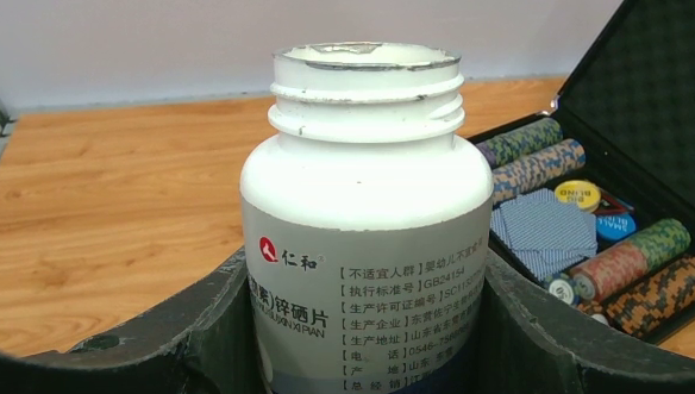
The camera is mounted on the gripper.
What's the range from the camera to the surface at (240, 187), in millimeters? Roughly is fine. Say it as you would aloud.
ninety-nine millimetres
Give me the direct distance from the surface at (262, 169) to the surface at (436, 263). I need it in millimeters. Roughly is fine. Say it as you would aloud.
thirty-five millimetres
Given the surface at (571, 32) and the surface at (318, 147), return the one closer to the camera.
the surface at (318, 147)
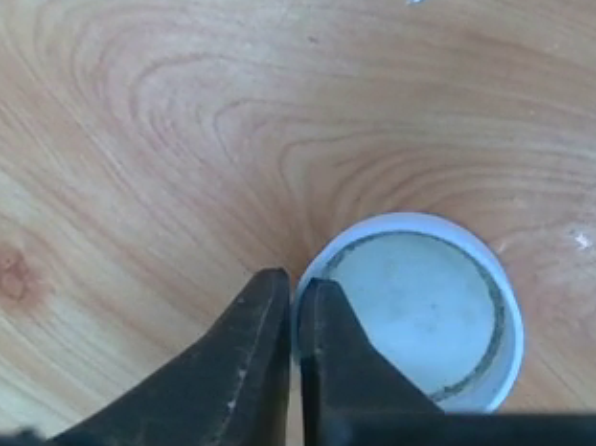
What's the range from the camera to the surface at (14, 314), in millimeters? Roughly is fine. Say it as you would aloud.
one hundred sixty-eight millimetres
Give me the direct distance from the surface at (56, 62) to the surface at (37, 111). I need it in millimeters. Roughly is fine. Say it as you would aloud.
ten millimetres
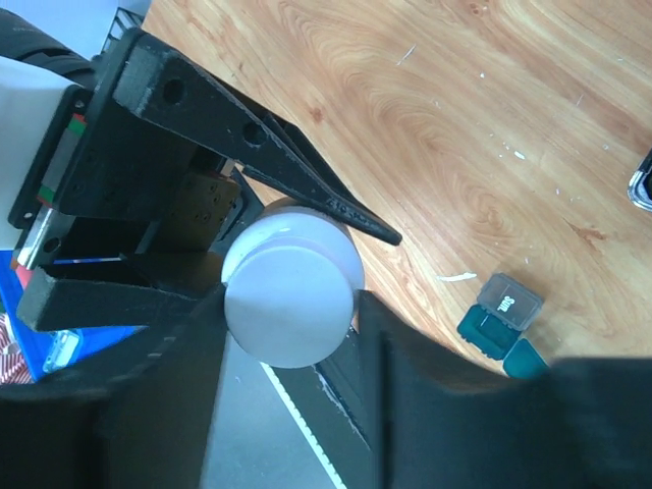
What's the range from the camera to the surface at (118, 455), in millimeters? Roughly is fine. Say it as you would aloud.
sixty-five millimetres
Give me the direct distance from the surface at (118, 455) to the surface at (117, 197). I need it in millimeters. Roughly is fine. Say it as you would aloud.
one hundred two millimetres
